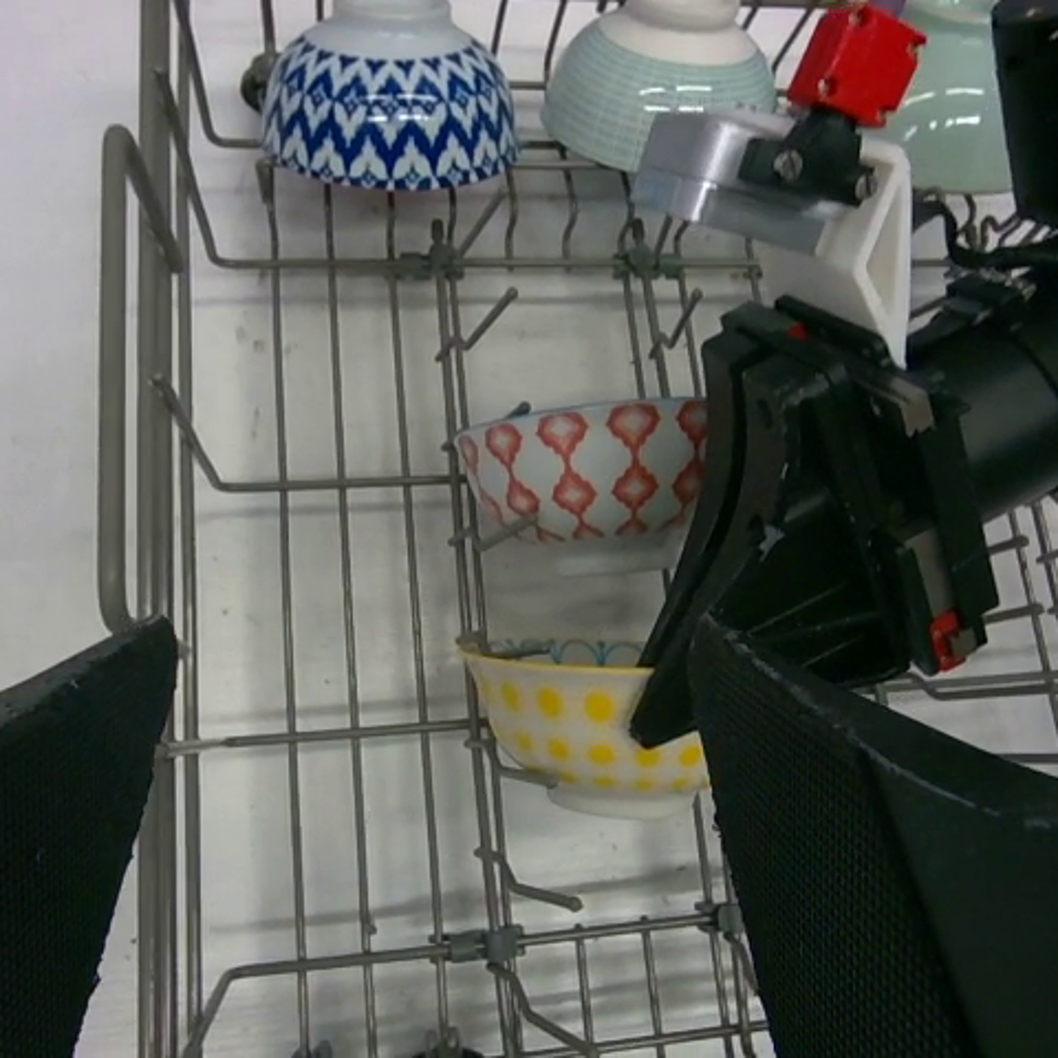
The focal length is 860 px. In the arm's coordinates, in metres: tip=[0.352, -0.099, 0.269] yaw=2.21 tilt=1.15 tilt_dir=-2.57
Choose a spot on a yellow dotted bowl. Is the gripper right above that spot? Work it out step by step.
Yellow dotted bowl: at (556, 695)
Spot straight below the gripper: (367, 754)
Error right in the picture ≈ 0.056 m
Error up in the picture ≈ 0.012 m
Picture right, in the arm's axes = (cos(yaw), sin(yaw)) = (cos(2.21), sin(2.21)) = (-0.597, 0.803)
Picture up, in the arm's axes = (-sin(yaw), cos(yaw)) = (-0.803, -0.597)
Move = error right * picture right + error up * picture up = 0.056 * (-0.597, 0.803) + 0.012 * (-0.803, -0.597) = (-0.043, 0.038) m
Goal = tip + move = (0.352, -0.099) + (-0.043, 0.038) = (0.309, -0.061) m
Distance to move = sqrt((-0.043)^2 + 0.038^2) = 0.057 m
Lined up (within 0.02 m)? 0.057 >= 0.02, so no
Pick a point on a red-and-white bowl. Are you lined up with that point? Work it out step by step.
Red-and-white bowl: at (596, 483)
Spot straight below the gripper: (367, 754)
Error right in the picture ≈ 0.069 m
Error up in the picture ≈ 0.082 m
Picture right, in the arm's axes = (cos(yaw), sin(yaw)) = (cos(2.21), sin(2.21)) = (-0.597, 0.803)
Picture up, in the arm's axes = (-sin(yaw), cos(yaw)) = (-0.803, -0.597)
Move = error right * picture right + error up * picture up = 0.069 * (-0.597, 0.803) + 0.082 * (-0.803, -0.597) = (-0.107, 0.006) m
Goal = tip + move = (0.352, -0.099) + (-0.107, 0.006) = (0.245, -0.093) m
Distance to move = sqrt((-0.107)^2 + 0.006^2) = 0.107 m
Lined up (within 0.02 m)? 0.107 >= 0.02, so no
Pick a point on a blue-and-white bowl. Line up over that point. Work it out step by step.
Blue-and-white bowl: at (384, 100)
Spot straight below the gripper: (367, 754)
Error right in the picture ≈ -0.006 m
Error up in the picture ≈ 0.238 m
Picture right, in the arm's axes = (cos(yaw), sin(yaw)) = (cos(2.21), sin(2.21)) = (-0.597, 0.803)
Picture up, in the arm's axes = (-sin(yaw), cos(yaw)) = (-0.803, -0.597)
Move = error right * picture right + error up * picture up = -0.006 * (-0.597, 0.803) + 0.238 * (-0.803, -0.597) = (-0.188, -0.147) m
Goal = tip + move = (0.352, -0.099) + (-0.188, -0.147) = (0.164, -0.246) m
Distance to move = sqrt((-0.188)^2 + (-0.147)^2) = 0.239 m
Already lined up (within 0.02 m)? 0.239 >= 0.02, so no
